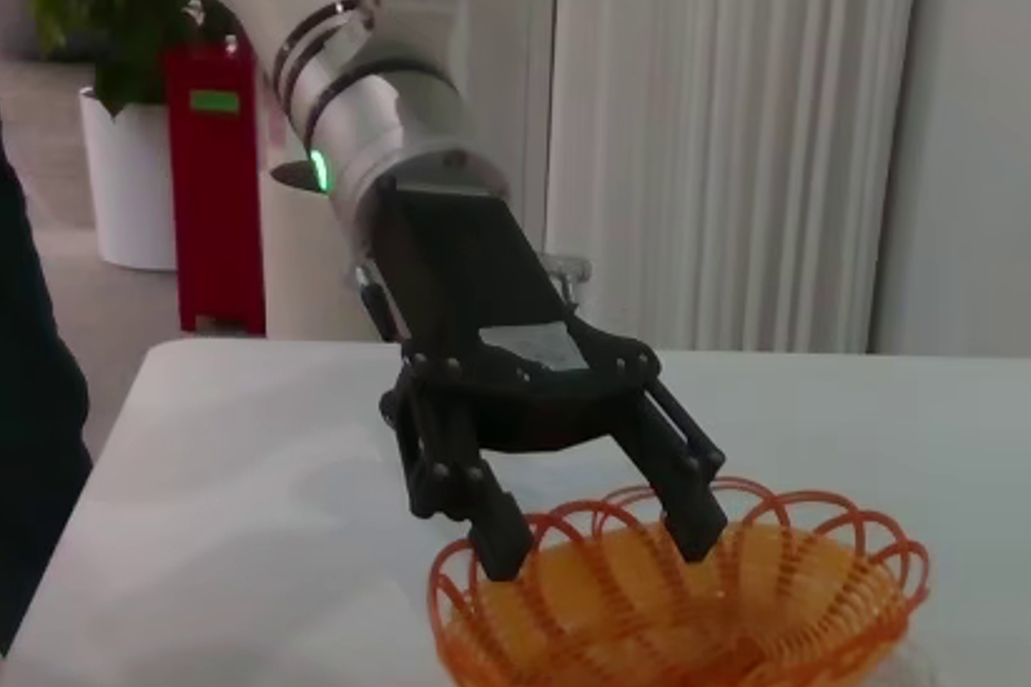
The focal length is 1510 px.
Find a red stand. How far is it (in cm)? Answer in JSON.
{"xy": [216, 179], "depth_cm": 322.1}
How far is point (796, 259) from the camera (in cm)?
165.2
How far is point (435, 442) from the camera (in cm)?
43.9
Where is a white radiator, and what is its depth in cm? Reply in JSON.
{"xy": [731, 141], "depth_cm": 161.5}
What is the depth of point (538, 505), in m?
0.634
